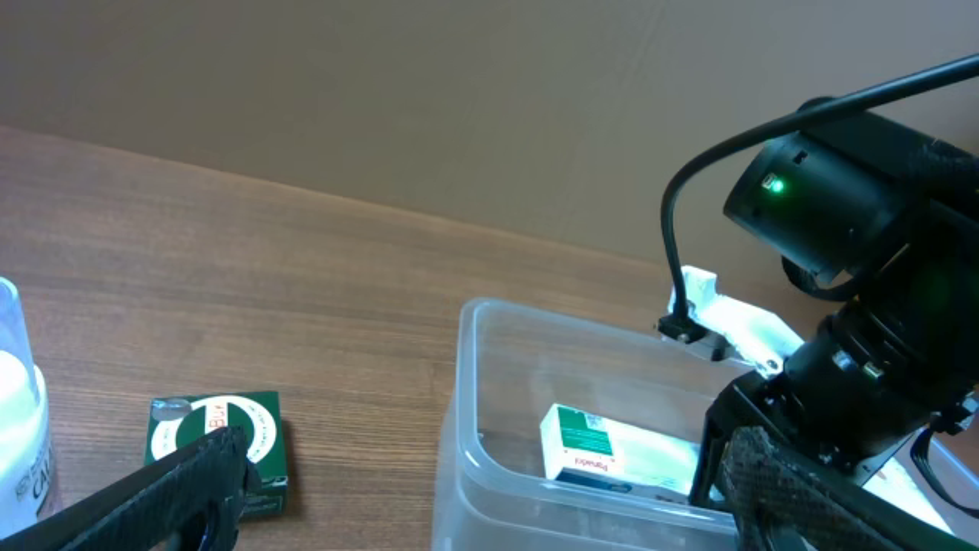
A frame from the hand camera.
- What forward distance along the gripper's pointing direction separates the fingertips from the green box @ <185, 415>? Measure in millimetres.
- approximately 126 mm
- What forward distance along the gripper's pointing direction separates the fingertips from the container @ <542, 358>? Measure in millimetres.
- approximately 183 mm
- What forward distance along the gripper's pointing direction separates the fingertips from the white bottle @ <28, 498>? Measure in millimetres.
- approximately 37 mm
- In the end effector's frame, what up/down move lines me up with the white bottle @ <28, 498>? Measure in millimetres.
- 59 mm down
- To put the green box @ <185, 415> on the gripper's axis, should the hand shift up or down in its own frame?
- down
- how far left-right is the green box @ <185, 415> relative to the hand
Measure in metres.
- 0.157 m to the left
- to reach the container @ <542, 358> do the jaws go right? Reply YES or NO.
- YES
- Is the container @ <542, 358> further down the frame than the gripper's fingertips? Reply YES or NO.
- NO
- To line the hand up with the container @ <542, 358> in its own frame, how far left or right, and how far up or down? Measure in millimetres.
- 32 mm to the right, 109 mm down
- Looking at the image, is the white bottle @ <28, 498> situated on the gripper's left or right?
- left
